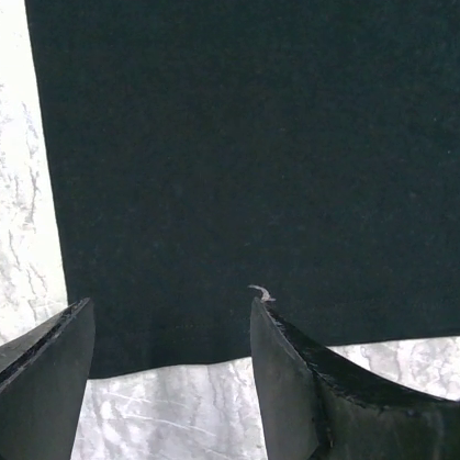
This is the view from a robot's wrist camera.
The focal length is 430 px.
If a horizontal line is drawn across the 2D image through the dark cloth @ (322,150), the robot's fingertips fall below it.
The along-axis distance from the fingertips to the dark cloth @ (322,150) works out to 89 millimetres.
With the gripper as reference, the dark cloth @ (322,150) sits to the right.
